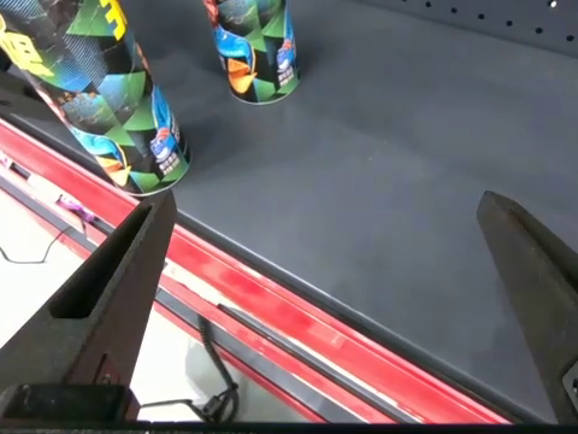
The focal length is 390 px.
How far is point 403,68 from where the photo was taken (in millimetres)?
347

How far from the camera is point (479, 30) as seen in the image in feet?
1.193

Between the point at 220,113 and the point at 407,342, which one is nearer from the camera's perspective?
the point at 407,342

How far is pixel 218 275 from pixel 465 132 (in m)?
0.215

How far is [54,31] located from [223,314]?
1.713 feet

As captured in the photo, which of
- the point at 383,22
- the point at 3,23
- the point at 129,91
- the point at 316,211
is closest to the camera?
the point at 3,23

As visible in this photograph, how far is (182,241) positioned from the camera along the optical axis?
291 mm

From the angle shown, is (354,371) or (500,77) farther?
(500,77)

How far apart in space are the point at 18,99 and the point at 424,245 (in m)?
0.357

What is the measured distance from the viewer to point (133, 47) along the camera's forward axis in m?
0.216

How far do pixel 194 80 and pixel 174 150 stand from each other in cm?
11.6

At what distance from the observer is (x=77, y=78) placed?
0.203 metres

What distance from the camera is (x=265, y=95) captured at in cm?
33.2

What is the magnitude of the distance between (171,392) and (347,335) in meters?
0.949

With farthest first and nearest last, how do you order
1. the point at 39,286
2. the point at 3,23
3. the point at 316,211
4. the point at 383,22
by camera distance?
the point at 39,286
the point at 383,22
the point at 316,211
the point at 3,23

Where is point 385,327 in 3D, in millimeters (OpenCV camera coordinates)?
(57, 65, 232)

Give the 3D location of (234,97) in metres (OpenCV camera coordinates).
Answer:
(-0.047, -0.104, 0.346)

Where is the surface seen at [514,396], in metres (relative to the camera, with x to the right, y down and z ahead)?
(0.120, 0.095, 0.208)

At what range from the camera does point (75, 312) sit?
0.257ft

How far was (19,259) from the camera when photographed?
1.290 metres

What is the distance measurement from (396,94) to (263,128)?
0.379 feet

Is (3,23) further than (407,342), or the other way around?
(407,342)

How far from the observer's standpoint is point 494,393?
210 mm
